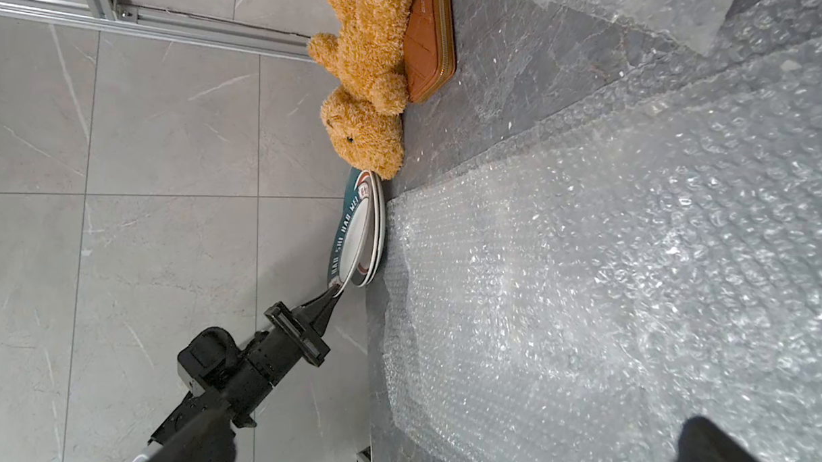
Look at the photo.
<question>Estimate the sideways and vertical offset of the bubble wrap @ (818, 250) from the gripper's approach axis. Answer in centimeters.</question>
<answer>Right: 16.0 centimeters, then down: 3.2 centimeters.</answer>
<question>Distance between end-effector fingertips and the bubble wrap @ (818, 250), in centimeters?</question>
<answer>19.7 centimeters.</answer>
